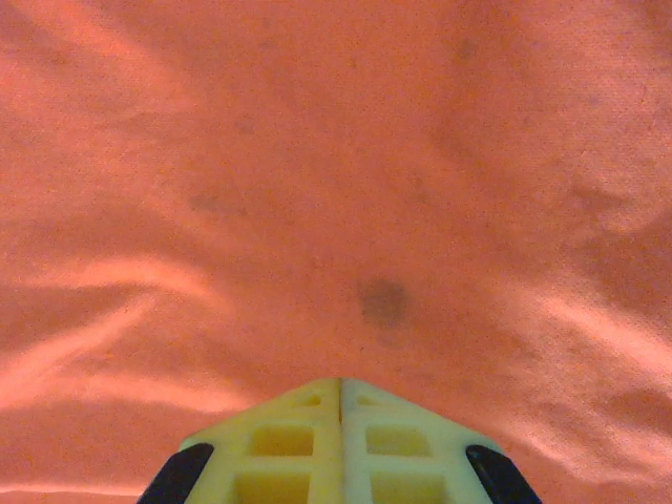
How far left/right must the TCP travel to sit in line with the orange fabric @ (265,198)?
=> left 0.032 m
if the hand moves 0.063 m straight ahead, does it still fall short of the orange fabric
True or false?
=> true
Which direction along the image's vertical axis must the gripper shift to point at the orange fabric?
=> up
